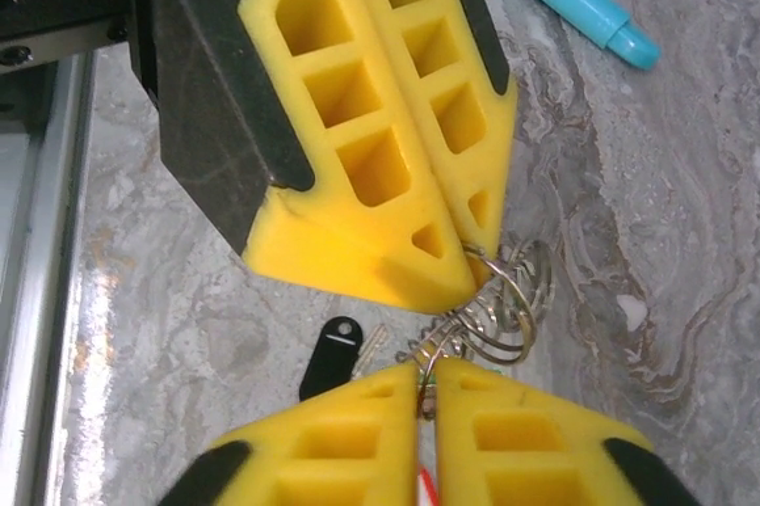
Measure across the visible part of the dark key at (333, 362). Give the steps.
True size ~ 2.1 cm
Opposite edges: (311, 354), (352, 369)
Size in pixels = sqrt((352 - 311)**2 + (369 - 354)**2) = 44 px
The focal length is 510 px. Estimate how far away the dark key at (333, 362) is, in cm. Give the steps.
Depth = focal length * true size / size in pixels = 510 * 2.1 / 44 = 24.3 cm
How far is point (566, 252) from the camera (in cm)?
30.9
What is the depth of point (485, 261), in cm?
8.6
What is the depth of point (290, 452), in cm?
6.3
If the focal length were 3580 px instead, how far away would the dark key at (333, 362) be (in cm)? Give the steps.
Depth = focal length * true size / size in pixels = 3580 * 2.1 / 44 = 170.9 cm
